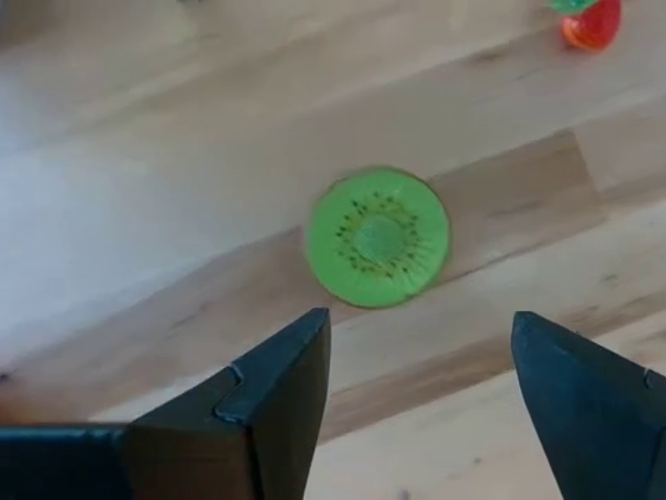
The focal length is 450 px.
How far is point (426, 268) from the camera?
0.499ft

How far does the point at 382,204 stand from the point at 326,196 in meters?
0.019

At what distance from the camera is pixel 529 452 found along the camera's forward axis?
17.9cm

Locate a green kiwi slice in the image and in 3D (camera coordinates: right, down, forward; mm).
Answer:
(376, 256), at (15, 2, 152)

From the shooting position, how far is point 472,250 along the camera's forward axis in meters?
0.183

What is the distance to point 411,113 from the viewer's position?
0.186 metres

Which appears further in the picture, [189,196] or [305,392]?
[189,196]

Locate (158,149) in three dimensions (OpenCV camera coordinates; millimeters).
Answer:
(-70, -41, 189)

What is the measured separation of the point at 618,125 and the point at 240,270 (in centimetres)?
17.2

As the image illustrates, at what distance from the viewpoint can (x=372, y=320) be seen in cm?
18.3

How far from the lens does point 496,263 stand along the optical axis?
18.3cm

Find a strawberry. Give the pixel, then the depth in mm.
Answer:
[591, 21], 171 mm

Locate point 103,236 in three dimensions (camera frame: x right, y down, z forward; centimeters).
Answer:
(-9.1, -0.5, 18.9)

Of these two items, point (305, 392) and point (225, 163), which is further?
point (225, 163)

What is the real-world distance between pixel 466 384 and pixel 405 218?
7.8cm

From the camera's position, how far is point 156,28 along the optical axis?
0.191m

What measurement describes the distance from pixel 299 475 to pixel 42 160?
17.3 centimetres

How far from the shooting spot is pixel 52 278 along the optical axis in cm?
18.9

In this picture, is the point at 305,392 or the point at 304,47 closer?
the point at 305,392
